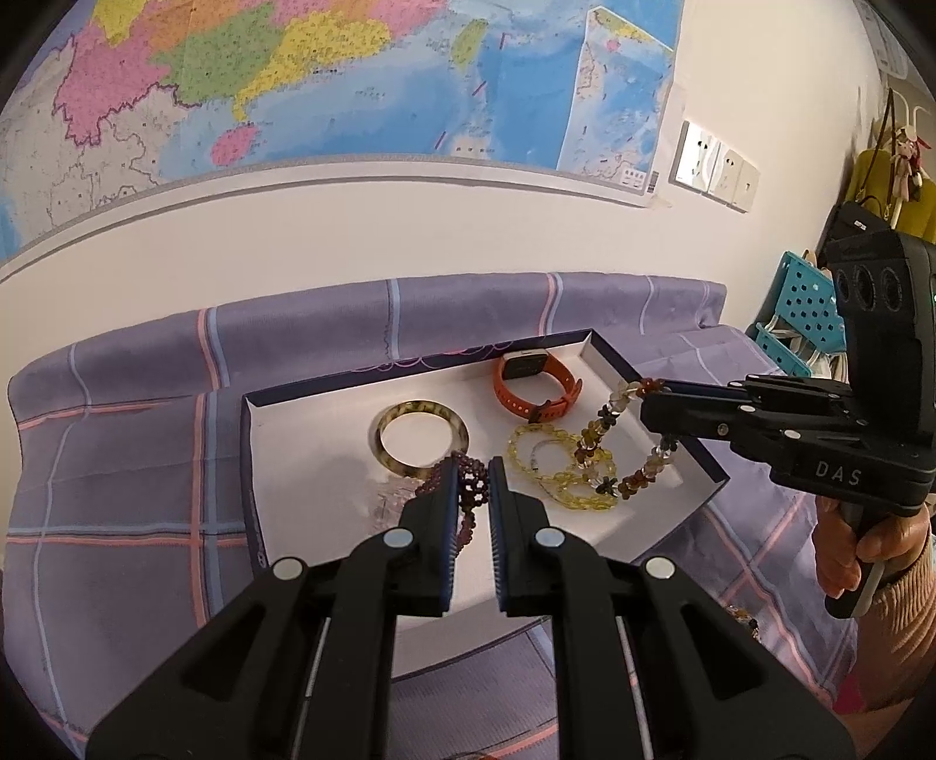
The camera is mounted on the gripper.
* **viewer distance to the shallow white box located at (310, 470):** 20.4 centimeters
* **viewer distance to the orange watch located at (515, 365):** 29.0 centimeters
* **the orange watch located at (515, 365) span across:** 6.7 centimeters
